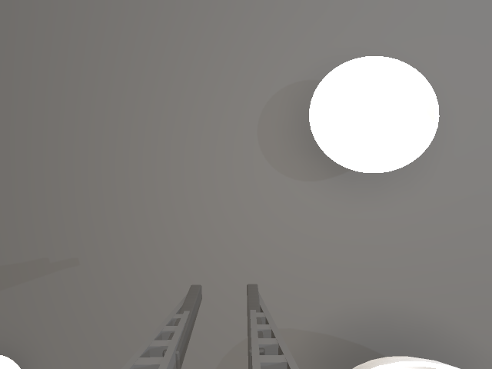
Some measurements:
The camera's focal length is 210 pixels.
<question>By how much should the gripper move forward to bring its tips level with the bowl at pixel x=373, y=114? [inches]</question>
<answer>approximately 4.3 inches</answer>
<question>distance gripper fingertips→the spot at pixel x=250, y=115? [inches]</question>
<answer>approximately 6.6 inches</answer>
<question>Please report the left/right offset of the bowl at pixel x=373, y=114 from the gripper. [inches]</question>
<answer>right by 5.1 inches</answer>
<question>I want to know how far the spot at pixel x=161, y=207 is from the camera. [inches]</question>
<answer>approximately 8.8 inches</answer>
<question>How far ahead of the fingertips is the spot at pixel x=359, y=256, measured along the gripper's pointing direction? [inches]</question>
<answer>approximately 3.5 inches</answer>
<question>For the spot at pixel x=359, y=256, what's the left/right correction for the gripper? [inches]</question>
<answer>right by 4.4 inches</answer>
